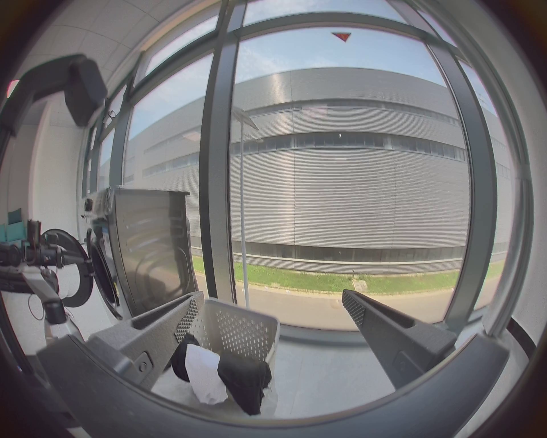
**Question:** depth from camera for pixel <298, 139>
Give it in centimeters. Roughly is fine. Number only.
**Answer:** 82

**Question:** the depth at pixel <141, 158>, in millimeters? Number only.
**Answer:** 1195

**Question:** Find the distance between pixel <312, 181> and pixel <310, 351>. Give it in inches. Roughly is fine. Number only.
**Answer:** 37

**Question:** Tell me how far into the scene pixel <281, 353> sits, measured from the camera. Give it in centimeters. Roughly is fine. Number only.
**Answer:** 60

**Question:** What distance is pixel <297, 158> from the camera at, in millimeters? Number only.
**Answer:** 838

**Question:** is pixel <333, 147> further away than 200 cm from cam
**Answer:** nope

